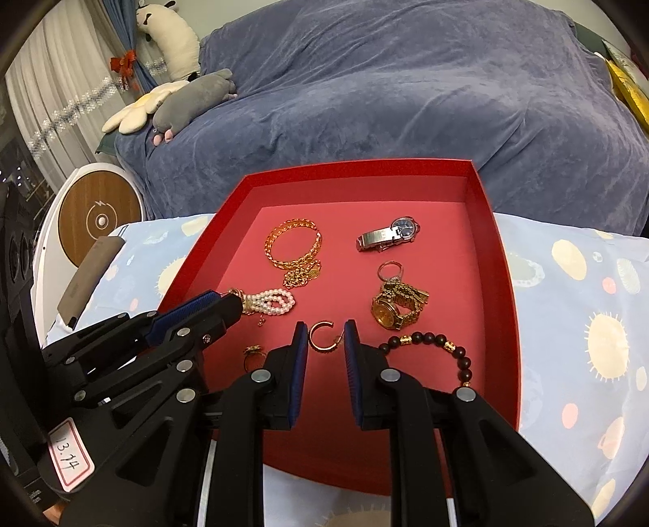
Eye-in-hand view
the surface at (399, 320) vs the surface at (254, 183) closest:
The surface at (399, 320)
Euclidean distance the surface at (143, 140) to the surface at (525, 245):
1304 millimetres
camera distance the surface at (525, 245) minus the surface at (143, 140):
-637 millimetres
